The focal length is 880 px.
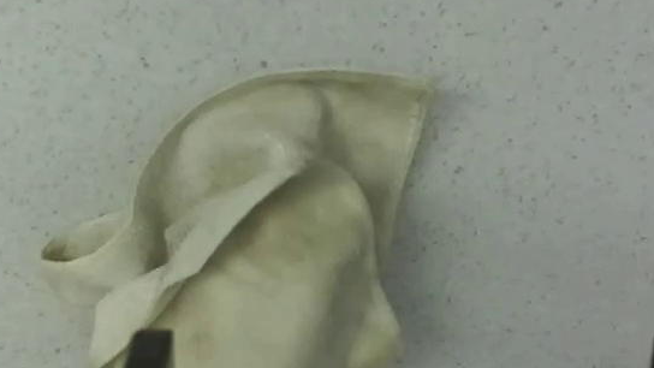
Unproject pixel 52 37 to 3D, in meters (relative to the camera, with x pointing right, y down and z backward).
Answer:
(-0.112, -0.059, -0.354)

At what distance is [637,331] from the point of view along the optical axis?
0.454 metres

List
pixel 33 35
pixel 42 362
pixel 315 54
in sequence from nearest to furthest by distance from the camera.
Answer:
pixel 33 35, pixel 315 54, pixel 42 362

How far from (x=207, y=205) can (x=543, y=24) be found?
0.161m

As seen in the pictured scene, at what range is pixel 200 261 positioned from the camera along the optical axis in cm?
33.6

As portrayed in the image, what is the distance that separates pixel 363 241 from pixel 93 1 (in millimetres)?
149

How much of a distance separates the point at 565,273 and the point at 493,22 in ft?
0.425

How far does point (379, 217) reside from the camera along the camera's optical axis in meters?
0.403

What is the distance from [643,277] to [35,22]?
1.003 ft

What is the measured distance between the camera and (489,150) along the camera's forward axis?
0.405 metres

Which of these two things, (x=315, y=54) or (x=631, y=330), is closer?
(x=315, y=54)

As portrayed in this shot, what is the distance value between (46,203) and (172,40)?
91mm

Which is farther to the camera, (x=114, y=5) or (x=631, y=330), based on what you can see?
(x=631, y=330)

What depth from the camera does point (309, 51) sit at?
37.4cm

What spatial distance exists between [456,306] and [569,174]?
80mm

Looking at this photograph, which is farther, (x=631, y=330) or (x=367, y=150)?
(x=631, y=330)

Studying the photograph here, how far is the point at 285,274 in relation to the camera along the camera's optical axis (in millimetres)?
359

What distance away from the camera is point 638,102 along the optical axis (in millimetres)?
409

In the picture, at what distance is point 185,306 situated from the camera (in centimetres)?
35.0

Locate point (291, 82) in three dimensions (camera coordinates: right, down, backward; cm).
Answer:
(-1.5, -4.2, -37.1)

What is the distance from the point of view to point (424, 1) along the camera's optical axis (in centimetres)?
37.6

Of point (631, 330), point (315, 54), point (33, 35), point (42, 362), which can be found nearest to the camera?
point (33, 35)

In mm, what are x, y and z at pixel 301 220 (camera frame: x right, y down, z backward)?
(-11, 15, -366)
